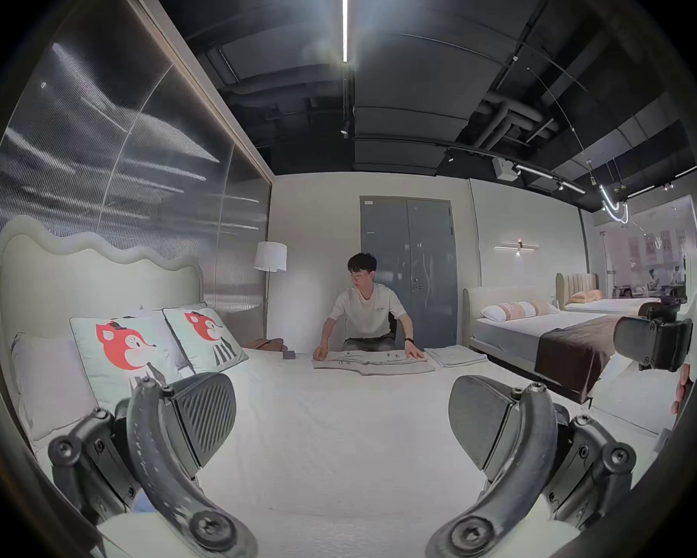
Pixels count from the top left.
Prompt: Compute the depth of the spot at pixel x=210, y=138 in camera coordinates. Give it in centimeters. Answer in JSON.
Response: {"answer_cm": 142.7}

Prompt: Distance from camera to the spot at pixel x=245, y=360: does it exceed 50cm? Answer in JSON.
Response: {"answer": true}

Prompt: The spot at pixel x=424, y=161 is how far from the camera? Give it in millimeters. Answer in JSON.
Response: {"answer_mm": 2725}

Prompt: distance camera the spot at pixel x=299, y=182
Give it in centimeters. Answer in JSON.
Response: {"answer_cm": 307.5}

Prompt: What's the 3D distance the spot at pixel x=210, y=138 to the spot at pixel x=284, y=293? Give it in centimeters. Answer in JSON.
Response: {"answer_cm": 214.9}

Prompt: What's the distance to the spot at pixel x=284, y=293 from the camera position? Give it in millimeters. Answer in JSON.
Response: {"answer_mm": 2917}

